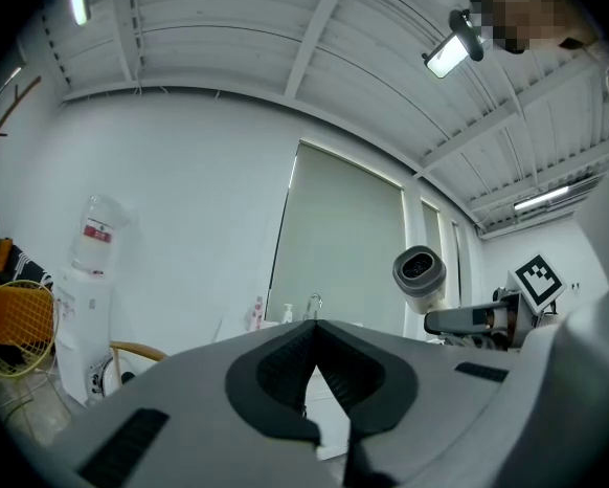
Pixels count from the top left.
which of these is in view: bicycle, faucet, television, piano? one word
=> Faucet
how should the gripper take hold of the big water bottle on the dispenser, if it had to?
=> Grip firmly, keep it upright
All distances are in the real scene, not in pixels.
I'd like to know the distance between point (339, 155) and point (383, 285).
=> Approximately 1.48m.
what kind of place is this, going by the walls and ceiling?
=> It's an indoor room with white walls and a white beamed ceiling.
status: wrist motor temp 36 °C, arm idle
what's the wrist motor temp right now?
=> 36 °C
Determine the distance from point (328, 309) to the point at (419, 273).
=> Approximately 1.16m.
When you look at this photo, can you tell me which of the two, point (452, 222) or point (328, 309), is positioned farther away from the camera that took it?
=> Point (452, 222).
